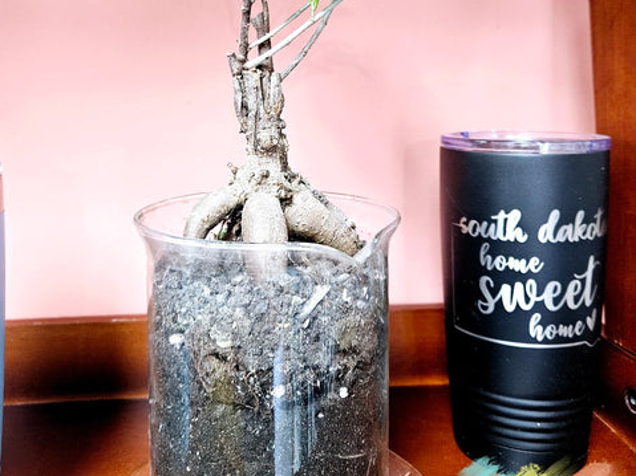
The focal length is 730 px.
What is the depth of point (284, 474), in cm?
29.2
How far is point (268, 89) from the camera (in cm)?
33.7
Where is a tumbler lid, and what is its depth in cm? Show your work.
Position in the image: (525, 142)
Edge pixels: (441, 139), (610, 143)
Size in the image = √((610 − 441)² + (143 − 139)²) = 169 px
Real size ≈ 8.7 cm
Depth = focal length × real size ÷ size in the image = 730 × 8.7 ÷ 169 = 37.6 cm
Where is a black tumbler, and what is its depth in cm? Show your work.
Position in the image: (523, 291)
Edge pixels: (523, 134), (523, 466)
Size in the image = 466 − 134 = 332 px
Real size ≈ 17.0 cm
Depth = focal length × real size ÷ size in the image = 730 × 17.0 ÷ 332 = 37.4 cm
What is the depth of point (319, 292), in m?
0.297
